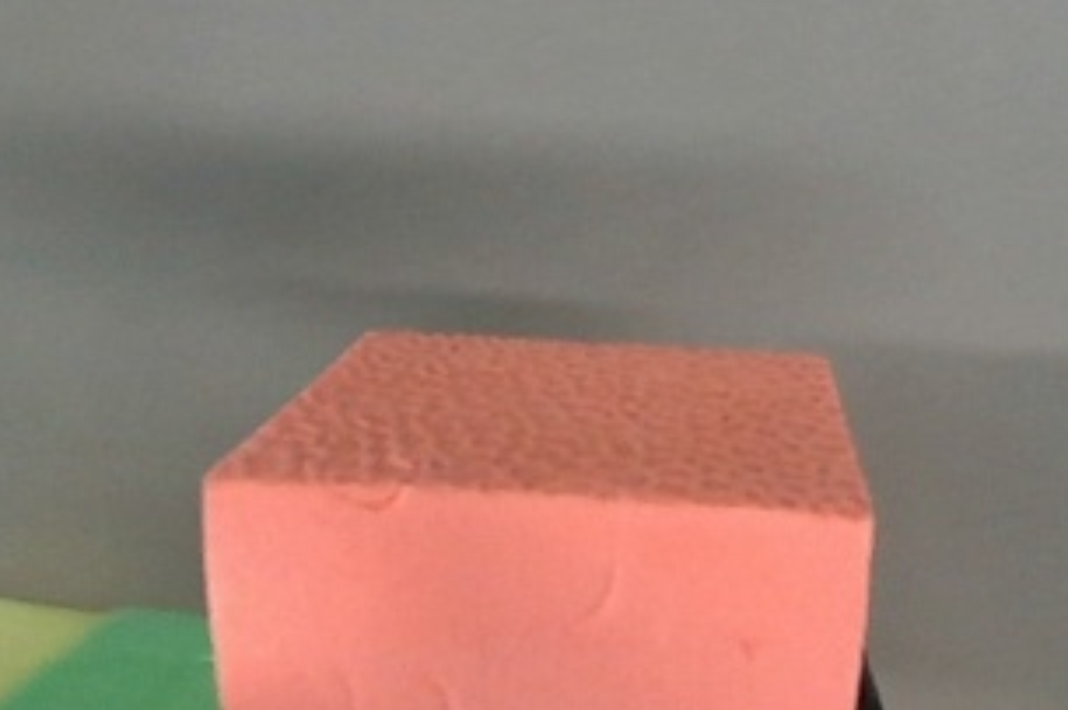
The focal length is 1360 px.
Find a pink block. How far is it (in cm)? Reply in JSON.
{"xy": [541, 589], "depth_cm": 11.2}
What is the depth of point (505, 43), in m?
0.27
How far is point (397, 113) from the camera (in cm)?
27.3
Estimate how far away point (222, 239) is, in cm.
28.3
